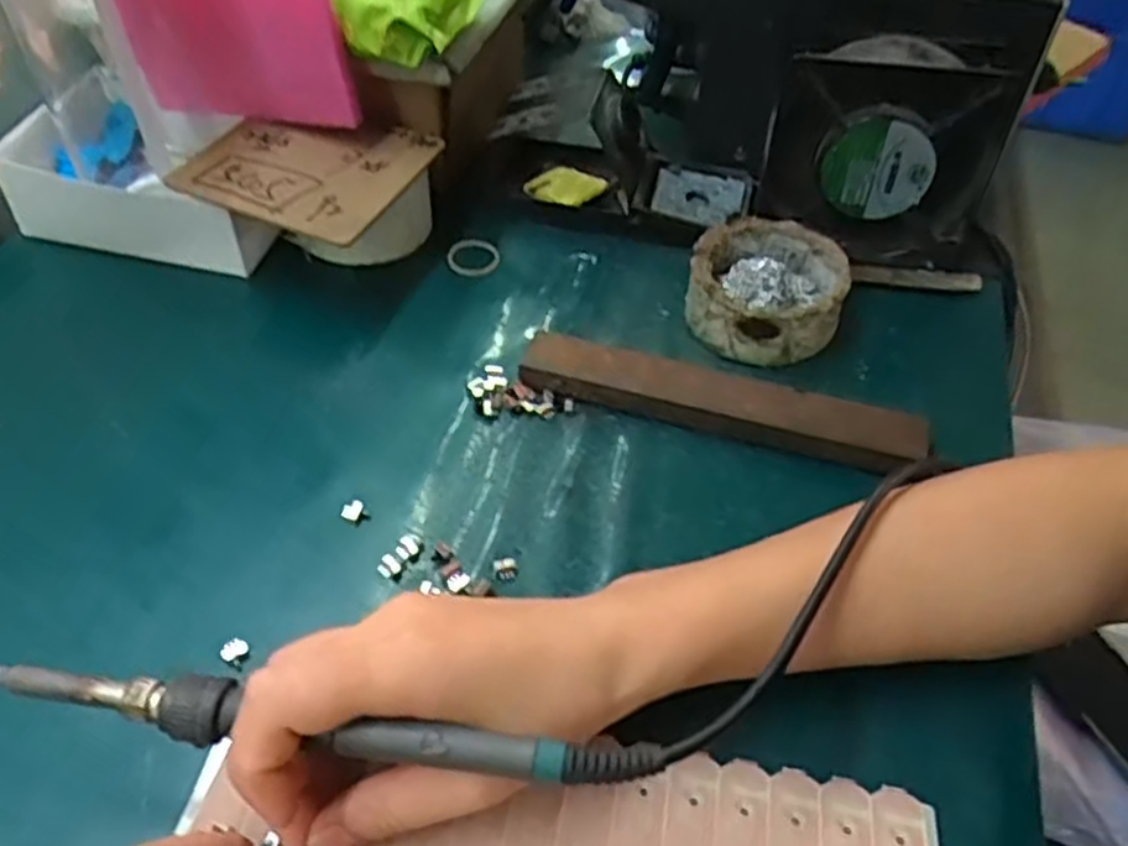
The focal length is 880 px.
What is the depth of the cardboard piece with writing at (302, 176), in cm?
49.1
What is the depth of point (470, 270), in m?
0.524
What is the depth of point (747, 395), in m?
0.424
